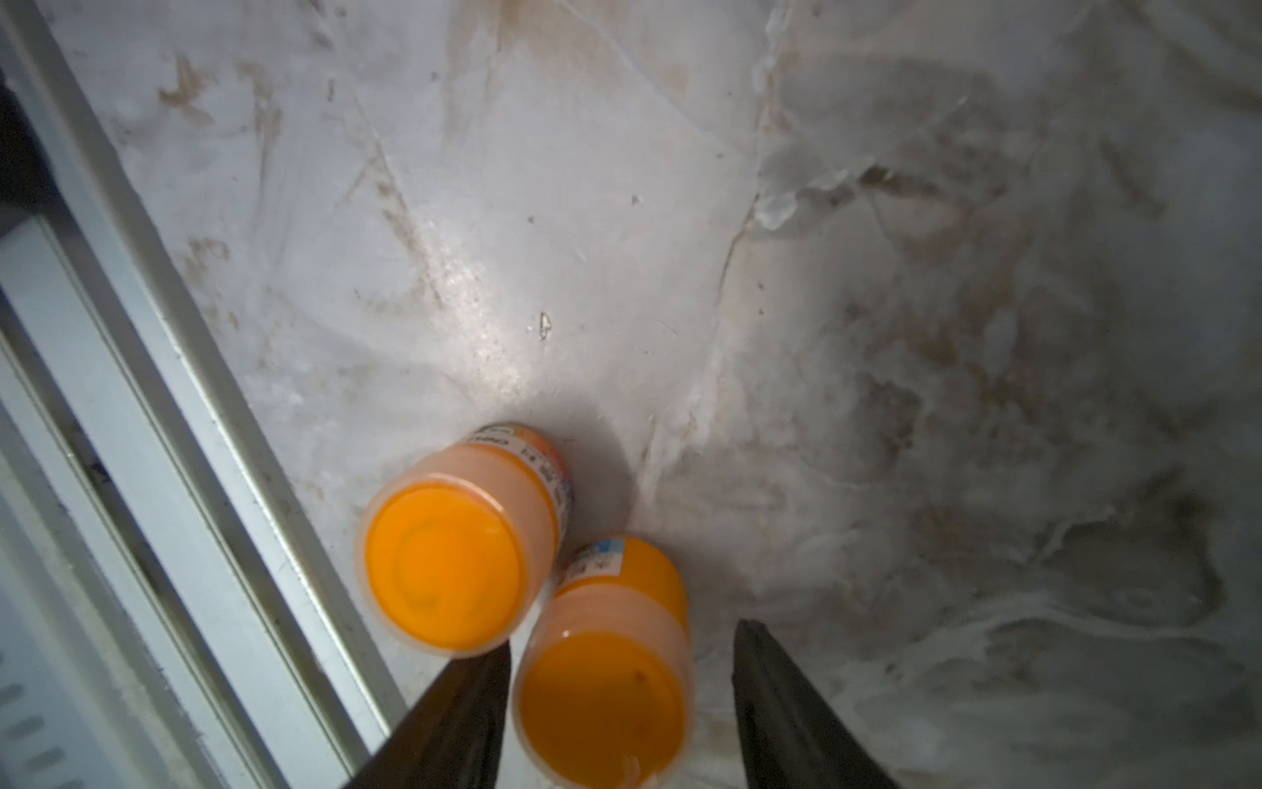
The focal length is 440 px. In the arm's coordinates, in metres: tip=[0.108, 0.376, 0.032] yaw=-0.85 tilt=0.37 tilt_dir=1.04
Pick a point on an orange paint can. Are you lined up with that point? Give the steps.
Orange paint can: at (603, 697)
Spot straight below the gripper: (624, 644)
Offset right in the image: about -0.002 m
Offset up in the image: about 0.003 m
Image right, in the arm's axes = (cos(yaw), sin(yaw)) = (cos(-0.85), sin(-0.85)) = (0.660, -0.751)
Image up, in the arm's axes = (-sin(yaw), cos(yaw)) = (0.751, 0.660)
Move = offset right * image right + offset up * image up = -0.002 * (0.660, -0.751) + 0.003 * (0.751, 0.660) = (0.001, 0.003) m
New position = tip + move = (0.108, 0.376) + (0.001, 0.003) = (0.109, 0.379) m
Length of the move = sqrt(0.001^2 + 0.003^2) = 0.003 m
Lined up (within 0.02 m)? 0.003 < 0.02, so yes
